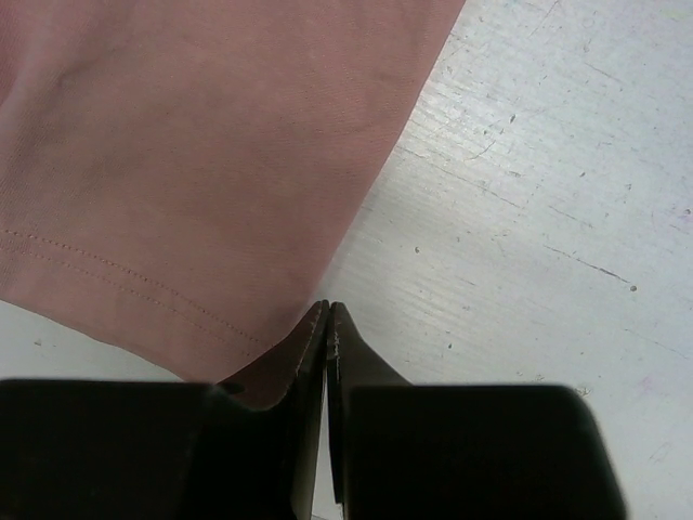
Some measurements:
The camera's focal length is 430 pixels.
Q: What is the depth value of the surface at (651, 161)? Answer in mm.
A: 157 mm
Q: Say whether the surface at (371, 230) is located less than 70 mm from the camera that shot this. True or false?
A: False
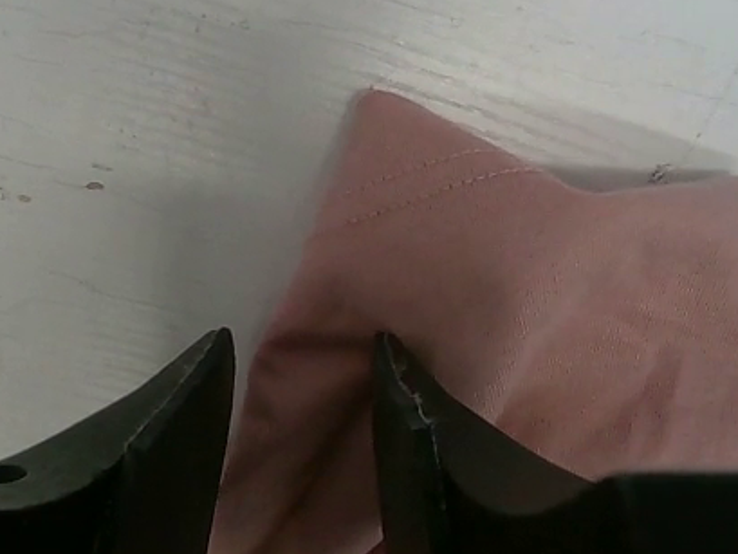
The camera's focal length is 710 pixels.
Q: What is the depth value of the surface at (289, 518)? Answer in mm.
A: 157 mm
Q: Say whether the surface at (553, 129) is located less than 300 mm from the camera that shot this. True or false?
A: True
